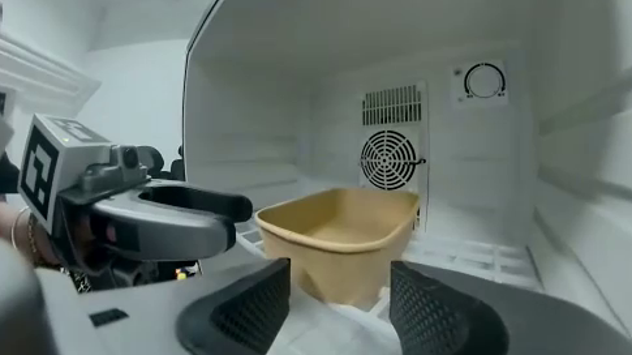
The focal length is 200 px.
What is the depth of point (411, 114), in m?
0.242
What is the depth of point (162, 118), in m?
1.775
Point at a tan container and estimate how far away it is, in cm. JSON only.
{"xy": [331, 264], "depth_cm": 11.2}
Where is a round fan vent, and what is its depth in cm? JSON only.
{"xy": [388, 162], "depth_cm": 25.7}
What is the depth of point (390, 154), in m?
0.255
